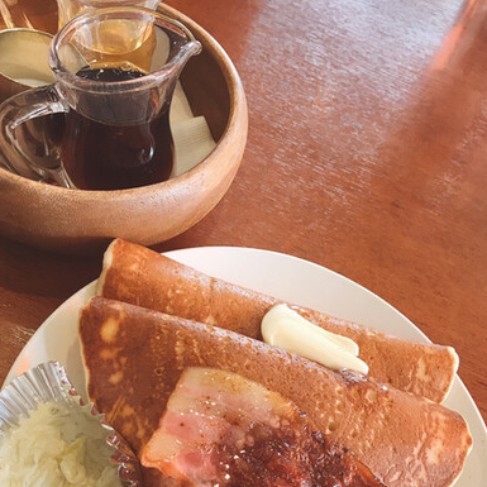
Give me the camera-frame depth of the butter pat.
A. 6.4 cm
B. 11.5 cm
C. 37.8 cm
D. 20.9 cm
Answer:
C. 37.8 cm
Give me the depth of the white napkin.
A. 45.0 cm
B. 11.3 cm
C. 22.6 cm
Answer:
A. 45.0 cm
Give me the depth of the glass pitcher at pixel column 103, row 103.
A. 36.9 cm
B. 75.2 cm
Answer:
A. 36.9 cm
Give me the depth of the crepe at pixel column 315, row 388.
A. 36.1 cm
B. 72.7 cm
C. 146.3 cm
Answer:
A. 36.1 cm
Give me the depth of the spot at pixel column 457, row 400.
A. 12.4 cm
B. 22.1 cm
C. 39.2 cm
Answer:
C. 39.2 cm
